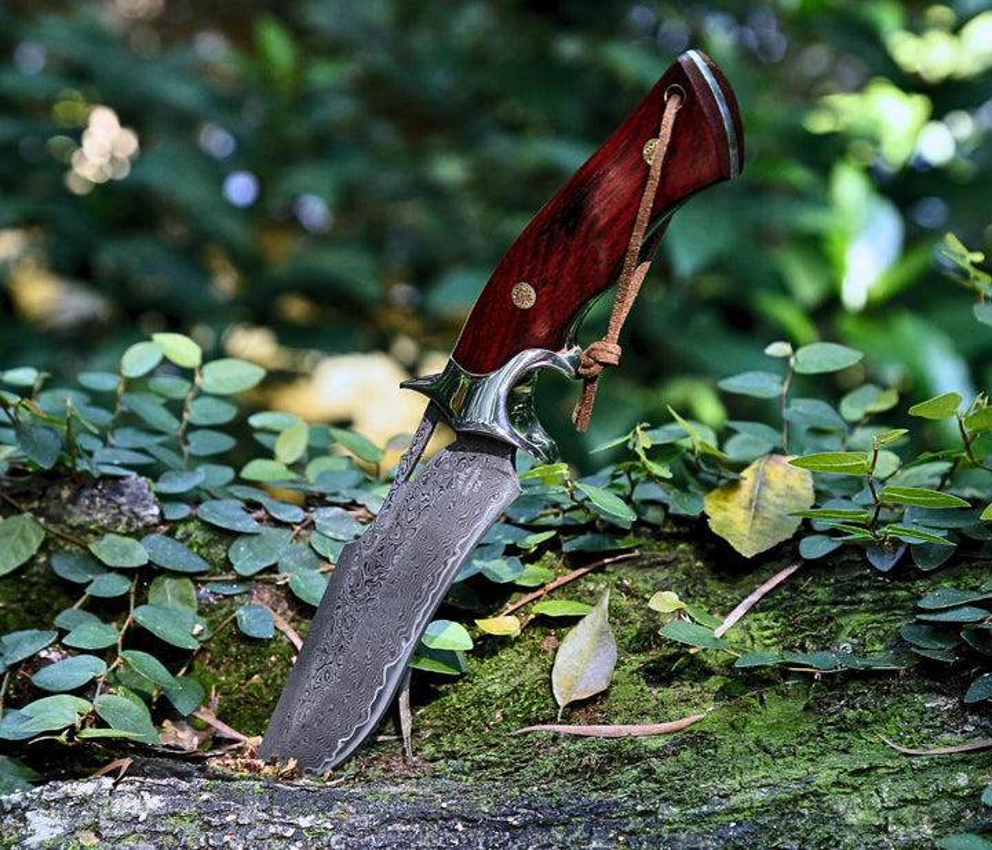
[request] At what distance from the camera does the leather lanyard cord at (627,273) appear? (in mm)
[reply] 426 mm, roughly.
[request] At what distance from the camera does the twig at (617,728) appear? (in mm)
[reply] 413 mm, roughly.
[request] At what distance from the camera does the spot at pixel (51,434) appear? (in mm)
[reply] 479 mm, roughly.
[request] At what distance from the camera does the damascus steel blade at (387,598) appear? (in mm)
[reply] 432 mm, roughly.
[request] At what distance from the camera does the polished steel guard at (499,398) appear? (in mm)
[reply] 431 mm, roughly.
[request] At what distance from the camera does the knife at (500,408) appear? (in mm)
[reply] 431 mm, roughly.
